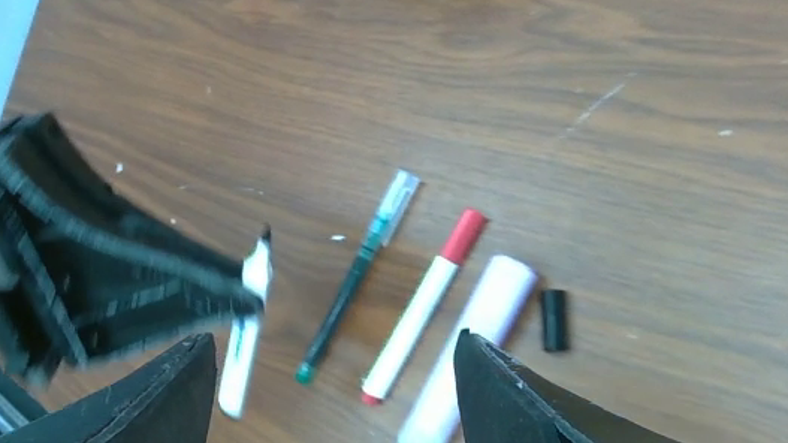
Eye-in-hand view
Depth to the red cap at (470, 225), please. Answer in inches. ~12.3 inches.
For this image, determine the depth of the white pen at (377, 385). Answer in inches. ~12.9 inches.
From the wrist camera, does the white pen at (377, 385) show up left or right of the gripper? Right.
